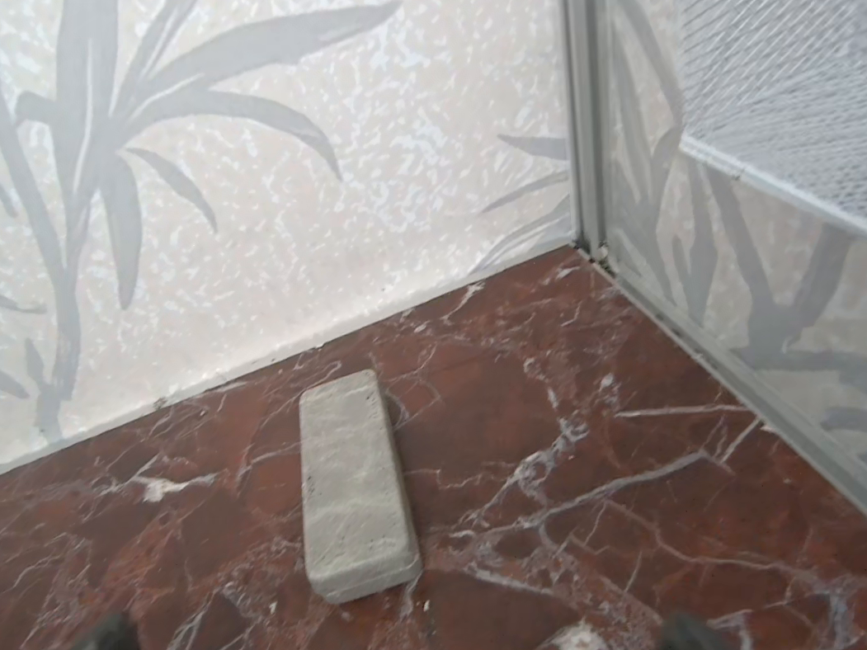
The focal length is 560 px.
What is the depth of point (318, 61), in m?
0.476
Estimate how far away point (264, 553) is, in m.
0.395
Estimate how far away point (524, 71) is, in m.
0.521
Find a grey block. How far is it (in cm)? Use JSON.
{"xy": [359, 537], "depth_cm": 34.3}
